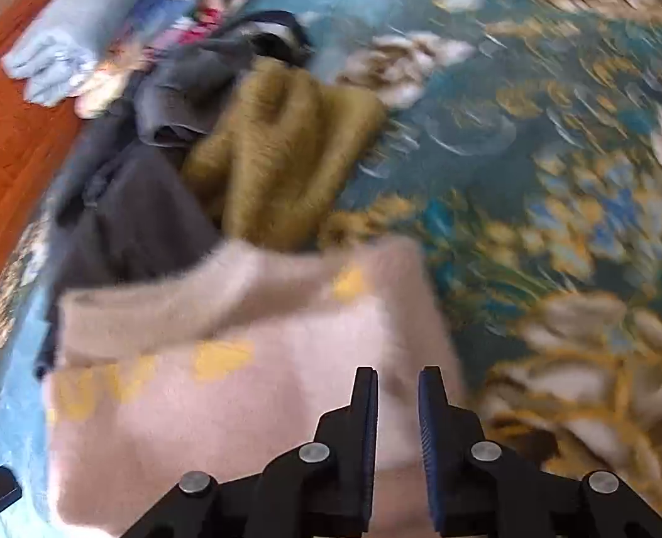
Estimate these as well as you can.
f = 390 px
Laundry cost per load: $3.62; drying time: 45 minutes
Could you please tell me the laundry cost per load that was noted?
$3.62 per load
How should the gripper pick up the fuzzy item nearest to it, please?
Pinch a fold gently and lift slowly.
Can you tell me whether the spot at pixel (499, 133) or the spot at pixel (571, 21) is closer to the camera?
spot at pixel (499, 133)
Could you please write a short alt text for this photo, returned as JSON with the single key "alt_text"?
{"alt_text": "A black gripper above assorted clothes lying on a floral-patterned fabric"}
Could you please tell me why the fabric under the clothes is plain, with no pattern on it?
The fabric under the clothes isn't plain; it has a floral pattern.
